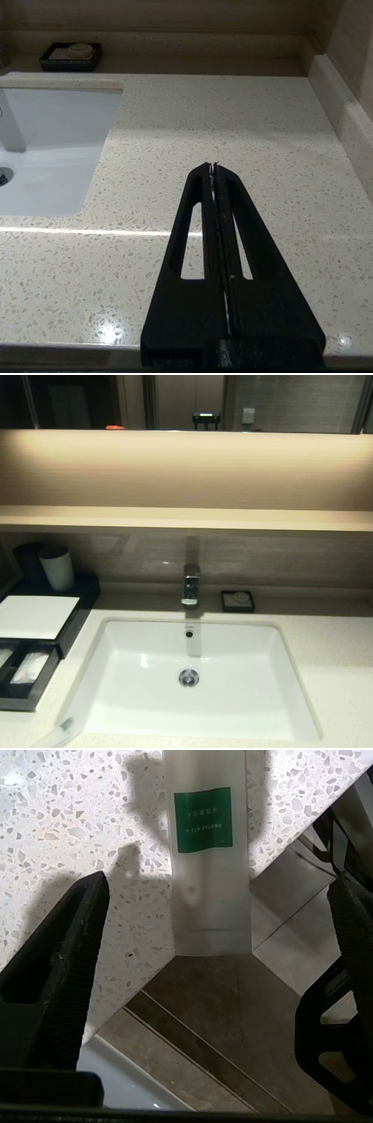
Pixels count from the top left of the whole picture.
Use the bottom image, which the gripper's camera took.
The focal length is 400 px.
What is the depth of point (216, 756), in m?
0.177
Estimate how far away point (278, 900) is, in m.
1.083
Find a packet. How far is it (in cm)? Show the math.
Position in the image: (206, 823)
Edge pixels: (168, 820), (246, 815)
Span in the image = sqrt((246 - 168)^2 + (820 - 815)^2) = 78 px
Real span ≈ 3.7 cm
Depth = focal length * real span / span in the image = 400 * 3.7 / 78 = 19.0 cm
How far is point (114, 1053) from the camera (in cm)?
56.5
